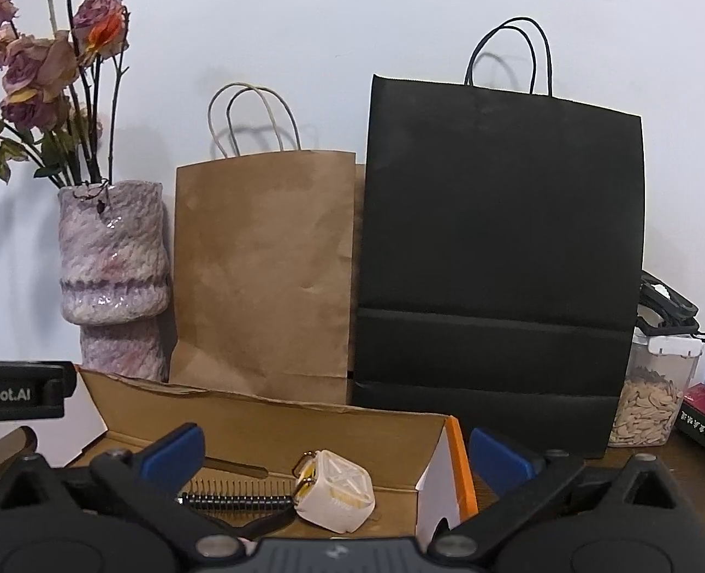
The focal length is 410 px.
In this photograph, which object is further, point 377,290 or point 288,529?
point 377,290

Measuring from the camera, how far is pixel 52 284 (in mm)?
507

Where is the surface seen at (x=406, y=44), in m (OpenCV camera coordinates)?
(0.062, -0.275, 0.398)

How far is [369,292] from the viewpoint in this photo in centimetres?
33.2

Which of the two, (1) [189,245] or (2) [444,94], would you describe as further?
(1) [189,245]

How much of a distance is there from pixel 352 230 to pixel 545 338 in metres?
0.202

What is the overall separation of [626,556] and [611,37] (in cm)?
55.9

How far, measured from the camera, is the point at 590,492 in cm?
7.3

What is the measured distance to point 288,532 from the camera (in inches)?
8.69

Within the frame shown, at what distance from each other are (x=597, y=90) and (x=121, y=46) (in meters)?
0.503

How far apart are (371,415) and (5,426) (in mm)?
282

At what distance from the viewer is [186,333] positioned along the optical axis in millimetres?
425

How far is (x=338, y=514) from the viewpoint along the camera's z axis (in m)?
0.218

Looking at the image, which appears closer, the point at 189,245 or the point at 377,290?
the point at 377,290

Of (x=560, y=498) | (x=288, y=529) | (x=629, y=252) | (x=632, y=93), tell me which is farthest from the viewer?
(x=632, y=93)

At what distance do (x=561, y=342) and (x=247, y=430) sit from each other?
0.269 m

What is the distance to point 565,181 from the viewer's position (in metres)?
0.300

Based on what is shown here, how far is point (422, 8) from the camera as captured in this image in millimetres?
388

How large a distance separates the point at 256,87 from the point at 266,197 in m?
0.152

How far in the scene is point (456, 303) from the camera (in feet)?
1.065

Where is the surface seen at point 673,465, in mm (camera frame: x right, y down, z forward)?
(332, 168, 286)

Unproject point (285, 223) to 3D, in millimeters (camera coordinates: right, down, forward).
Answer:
(-63, -60, 381)

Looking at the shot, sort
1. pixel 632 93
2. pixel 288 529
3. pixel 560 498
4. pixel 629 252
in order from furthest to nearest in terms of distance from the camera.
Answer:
pixel 632 93, pixel 629 252, pixel 288 529, pixel 560 498
